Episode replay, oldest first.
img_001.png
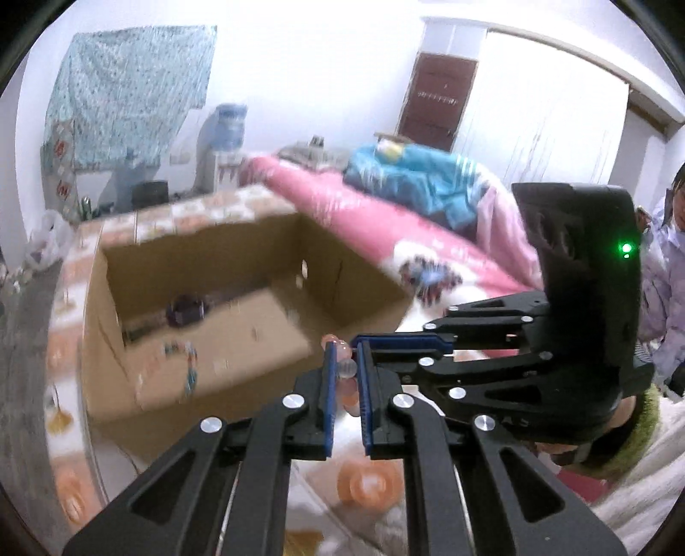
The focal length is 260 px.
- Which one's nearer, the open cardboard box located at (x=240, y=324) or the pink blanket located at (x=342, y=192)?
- the open cardboard box
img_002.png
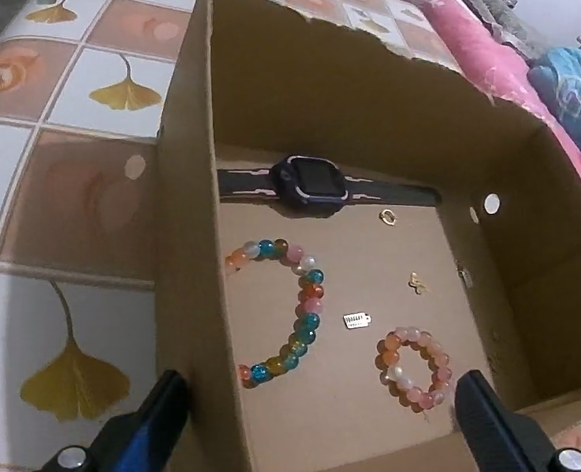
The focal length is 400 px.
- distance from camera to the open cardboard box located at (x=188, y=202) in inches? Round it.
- 5 inches
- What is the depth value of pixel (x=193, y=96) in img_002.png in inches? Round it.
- 6 inches
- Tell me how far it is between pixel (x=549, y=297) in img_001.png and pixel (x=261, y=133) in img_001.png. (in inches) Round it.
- 90 inches
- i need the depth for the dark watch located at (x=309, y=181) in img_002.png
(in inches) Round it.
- 10 inches
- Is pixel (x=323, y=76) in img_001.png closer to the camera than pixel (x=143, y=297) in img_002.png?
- no
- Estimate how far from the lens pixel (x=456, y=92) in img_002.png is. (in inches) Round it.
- 10 inches
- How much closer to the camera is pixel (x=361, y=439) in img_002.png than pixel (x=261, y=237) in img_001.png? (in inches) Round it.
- 6 inches
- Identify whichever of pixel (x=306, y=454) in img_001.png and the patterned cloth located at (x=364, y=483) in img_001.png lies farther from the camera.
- the patterned cloth located at (x=364, y=483) in img_001.png
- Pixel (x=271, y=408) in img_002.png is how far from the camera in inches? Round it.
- 7 inches
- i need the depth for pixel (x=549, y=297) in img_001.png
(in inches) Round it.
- 5 inches
